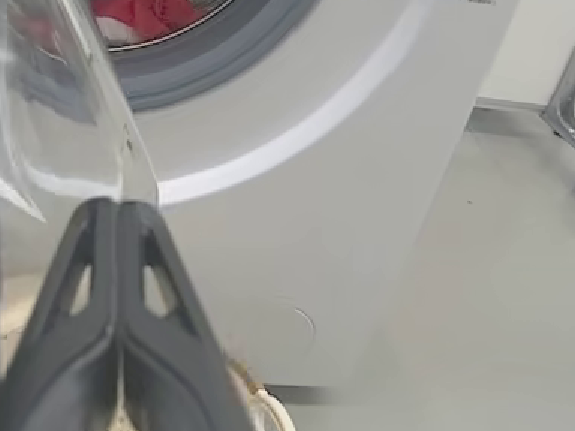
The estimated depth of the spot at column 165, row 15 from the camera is 22in.
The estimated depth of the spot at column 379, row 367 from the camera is 32in.
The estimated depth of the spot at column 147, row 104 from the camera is 20in.
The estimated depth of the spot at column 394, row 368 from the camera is 33in.
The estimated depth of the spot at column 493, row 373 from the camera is 34in.
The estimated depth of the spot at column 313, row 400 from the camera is 30in.
